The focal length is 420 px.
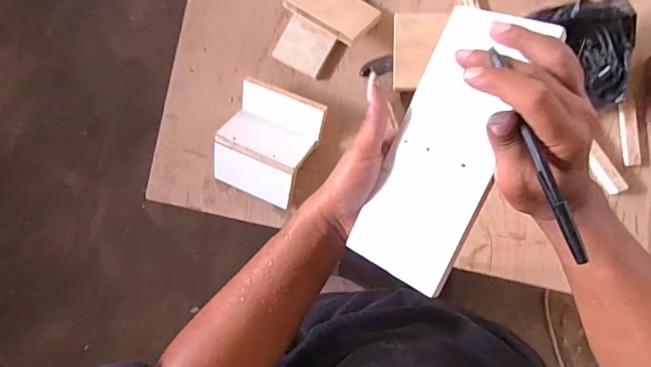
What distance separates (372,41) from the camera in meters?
0.729

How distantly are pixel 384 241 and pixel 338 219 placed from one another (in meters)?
0.048

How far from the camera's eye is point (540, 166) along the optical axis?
0.276 metres

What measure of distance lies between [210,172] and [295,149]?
176 millimetres

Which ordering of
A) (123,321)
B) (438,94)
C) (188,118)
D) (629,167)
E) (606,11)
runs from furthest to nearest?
(123,321) → (188,118) → (629,167) → (606,11) → (438,94)

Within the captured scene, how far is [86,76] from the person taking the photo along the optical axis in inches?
59.24

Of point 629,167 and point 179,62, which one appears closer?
point 629,167

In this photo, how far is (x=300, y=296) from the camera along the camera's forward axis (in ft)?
1.315

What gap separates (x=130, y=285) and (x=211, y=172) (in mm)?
1025

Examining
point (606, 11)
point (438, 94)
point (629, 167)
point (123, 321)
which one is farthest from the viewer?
point (123, 321)

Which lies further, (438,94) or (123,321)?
(123,321)

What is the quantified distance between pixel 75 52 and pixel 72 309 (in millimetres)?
927

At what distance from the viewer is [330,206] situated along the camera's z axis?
385mm

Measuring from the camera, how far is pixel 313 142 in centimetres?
70.8

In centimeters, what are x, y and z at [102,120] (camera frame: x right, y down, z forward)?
(-77.4, -21.7, 147.1)

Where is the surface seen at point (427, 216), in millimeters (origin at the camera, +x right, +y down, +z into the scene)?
(85, 27, 353)

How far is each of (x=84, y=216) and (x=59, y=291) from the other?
0.960 feet

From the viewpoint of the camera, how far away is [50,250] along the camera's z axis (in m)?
1.529

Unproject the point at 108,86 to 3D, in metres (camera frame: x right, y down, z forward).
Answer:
(-0.757, -0.336, 1.477)

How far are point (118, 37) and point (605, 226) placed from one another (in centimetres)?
160.8

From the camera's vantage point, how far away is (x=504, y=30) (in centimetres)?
29.7

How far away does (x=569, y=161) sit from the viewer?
0.927ft
